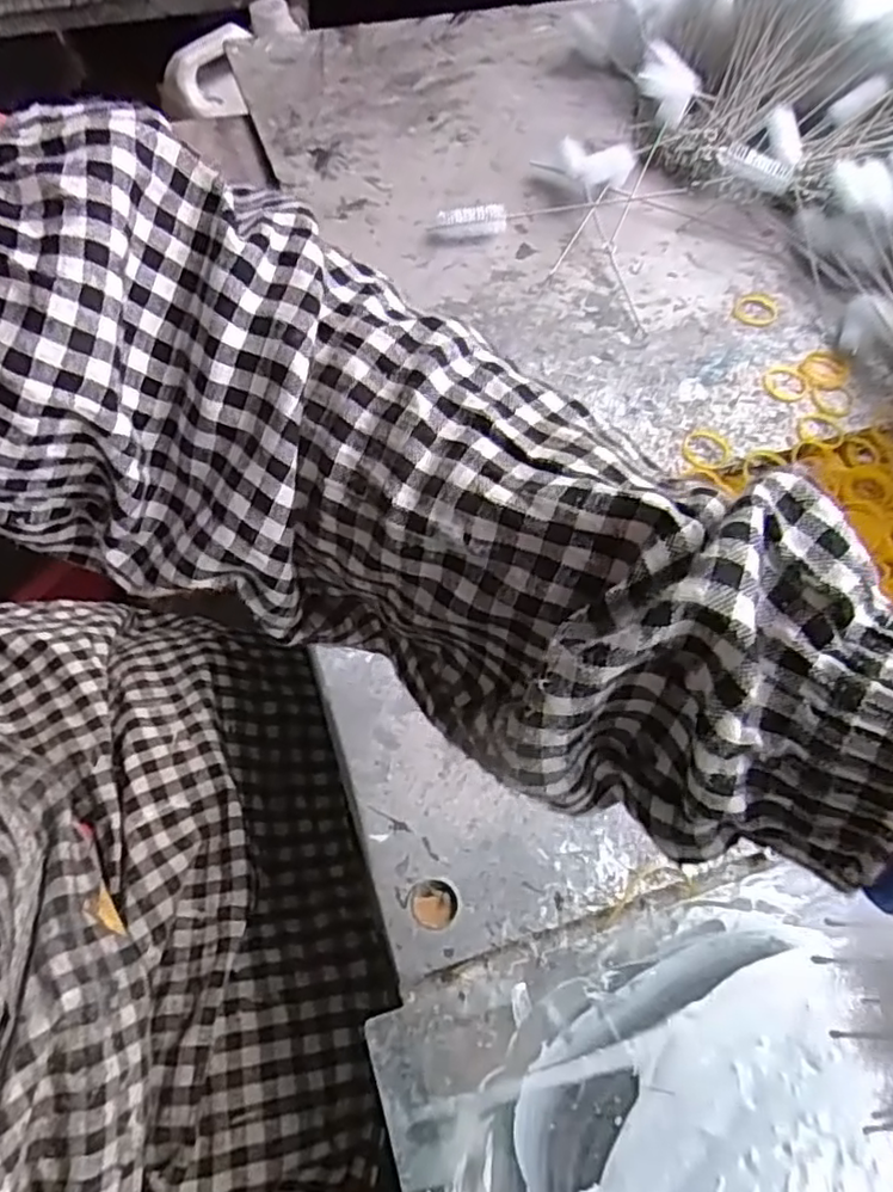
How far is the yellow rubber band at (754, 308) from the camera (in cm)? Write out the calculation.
Endpoints: (732, 310), (778, 310)
True span ≈ 3.2 cm
Apparent span = 778 − 732 = 46 px
Focal length ≈ 750 px
Distance from the camera = focal length × true span ÷ apparent span = 750 × 3.2 ÷ 46 = 52.2 cm
